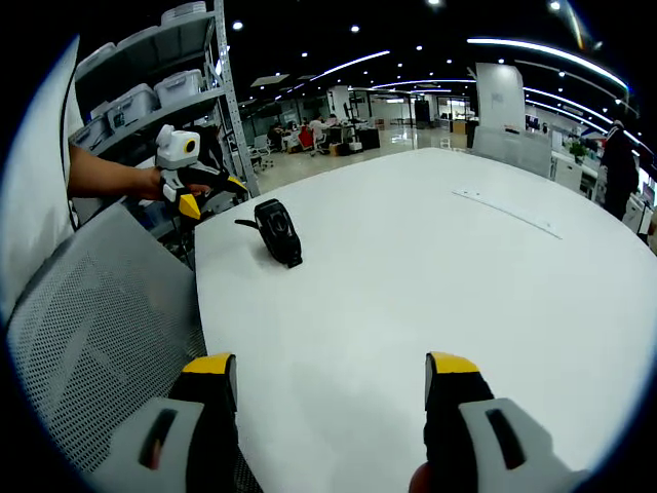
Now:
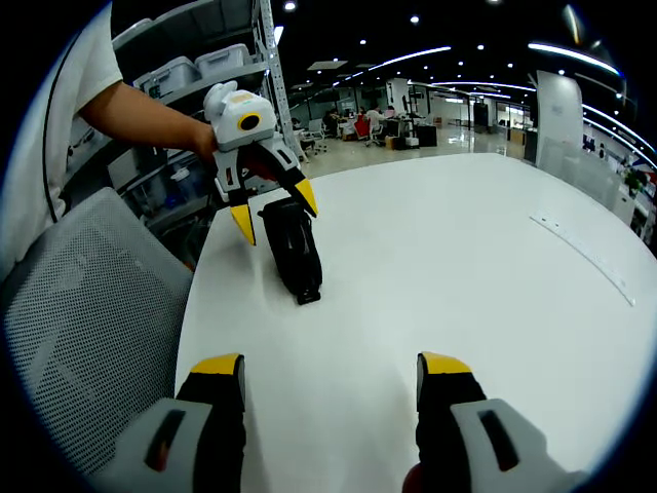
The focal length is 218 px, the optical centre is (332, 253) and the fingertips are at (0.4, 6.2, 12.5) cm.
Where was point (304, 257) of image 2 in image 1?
[289, 238]
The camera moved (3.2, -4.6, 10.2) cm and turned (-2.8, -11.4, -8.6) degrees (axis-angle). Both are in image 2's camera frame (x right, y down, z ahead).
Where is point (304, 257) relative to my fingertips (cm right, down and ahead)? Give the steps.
In image 1: (289, 238)
Lens distortion: small
Without the rotation = (289, 238) rotated by (2.8, 11.4, 8.6) degrees = (336, 225)
Disparity in x = 336 - 304 = 32 px
Pixels from centre = 336 - 332 = 4 px
Depth = (focal length * move right - pixels from centre * move ahead) / disparity = (218 * 3.2 - 4 * 10.2) / 32 = (697.6 - 40.8) / 32 = 656.8 / 32 = 20.5 cm
Right of the camera = (x - centre x) * depth / focal length = (304 - 332) * 20.5 / 218 = -2.6 cm
Down from the camera = (y - centre y) * depth / focal length = (257 - 253) * 20.5 / 218 = 0.4 cm
From the fingertips = (right, down, depth) - fingertips = (-2.6, 0.4, 20.5) - (0.4, 6.2, 12.5) = (-3.0, -5.8, 8.0) cm
Between the fingers? no
